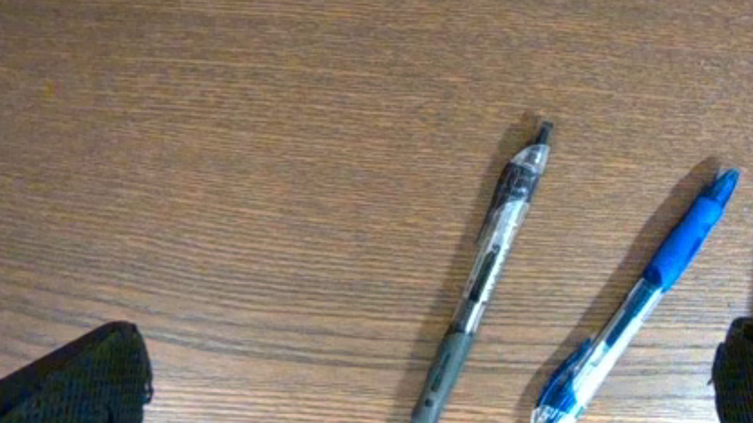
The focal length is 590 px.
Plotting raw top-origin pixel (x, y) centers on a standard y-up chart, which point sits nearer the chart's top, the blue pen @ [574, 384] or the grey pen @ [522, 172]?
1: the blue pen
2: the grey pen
1
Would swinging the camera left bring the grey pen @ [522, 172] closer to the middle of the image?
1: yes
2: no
2
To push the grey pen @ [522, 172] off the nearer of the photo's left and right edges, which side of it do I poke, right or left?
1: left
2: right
1
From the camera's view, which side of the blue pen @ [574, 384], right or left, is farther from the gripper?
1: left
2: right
2
